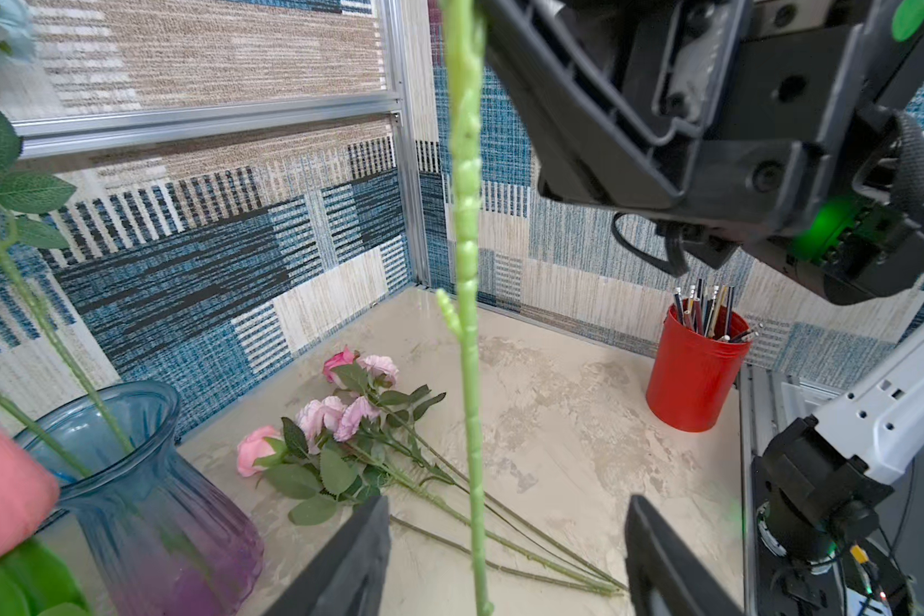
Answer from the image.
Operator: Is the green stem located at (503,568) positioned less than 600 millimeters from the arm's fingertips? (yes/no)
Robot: yes
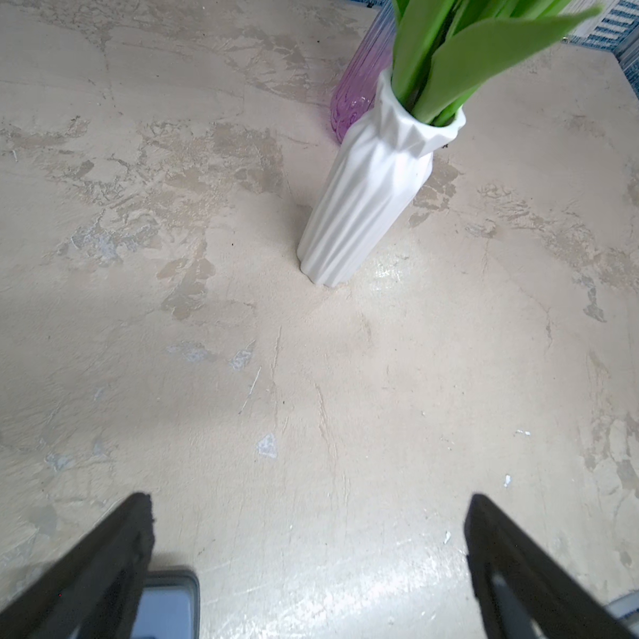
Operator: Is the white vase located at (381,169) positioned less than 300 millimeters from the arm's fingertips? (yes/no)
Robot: yes
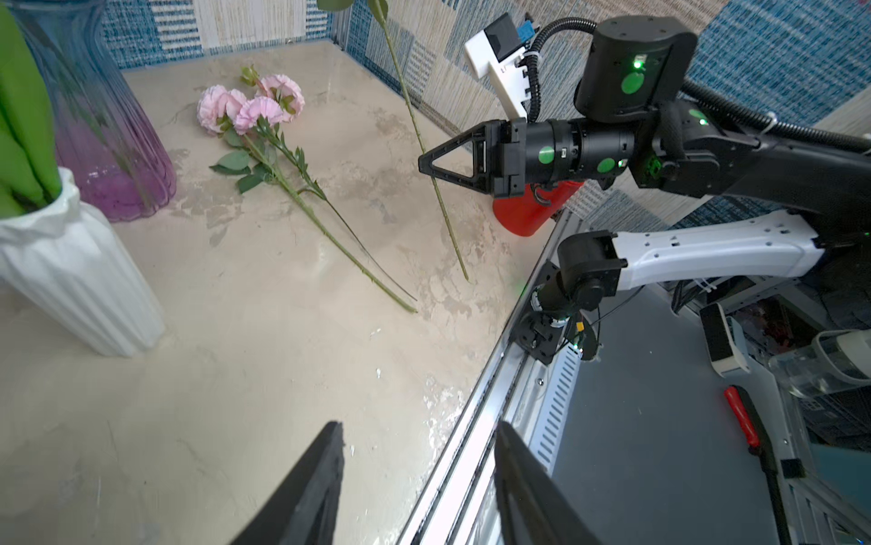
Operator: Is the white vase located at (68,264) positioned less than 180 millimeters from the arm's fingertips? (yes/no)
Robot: no
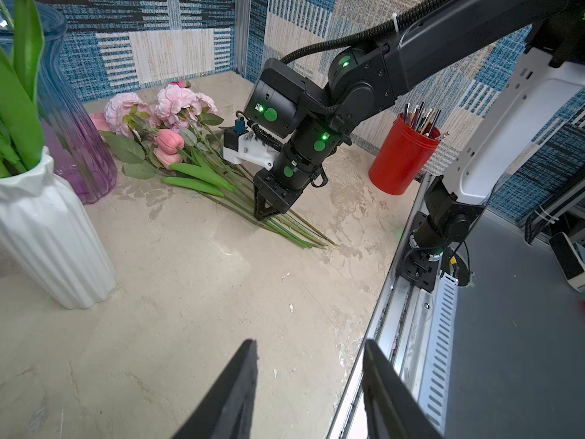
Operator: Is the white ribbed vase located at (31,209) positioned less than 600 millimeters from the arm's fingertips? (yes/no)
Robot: yes
